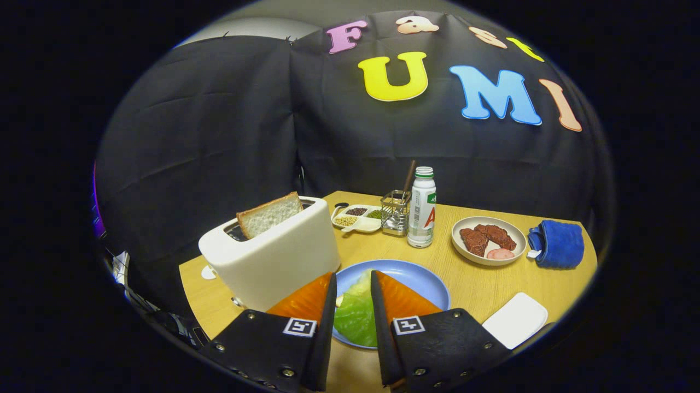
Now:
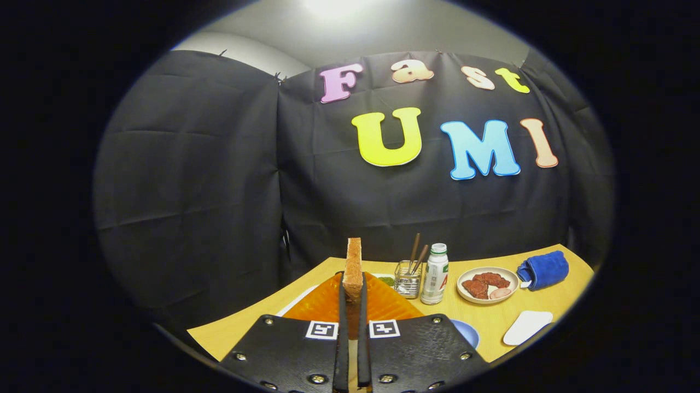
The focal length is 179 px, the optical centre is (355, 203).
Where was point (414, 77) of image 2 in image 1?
[419, 29]
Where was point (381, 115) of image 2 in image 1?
[387, 59]
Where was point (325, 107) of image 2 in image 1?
[333, 57]
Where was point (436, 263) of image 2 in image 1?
[419, 189]
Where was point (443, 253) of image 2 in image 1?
[428, 177]
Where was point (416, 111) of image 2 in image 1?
[422, 55]
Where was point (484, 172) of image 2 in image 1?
[500, 115]
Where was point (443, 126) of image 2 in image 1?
[452, 69]
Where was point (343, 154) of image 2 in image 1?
[350, 93]
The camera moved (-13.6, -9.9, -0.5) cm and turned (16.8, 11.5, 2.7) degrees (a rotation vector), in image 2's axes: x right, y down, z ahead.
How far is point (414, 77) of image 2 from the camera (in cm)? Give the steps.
In image 1: (419, 29)
Lens distortion: too large to triangulate
Depth: about 68.4 cm
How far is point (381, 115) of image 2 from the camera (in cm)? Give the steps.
In image 1: (387, 59)
Lens distortion: too large to triangulate
Depth: about 75.5 cm
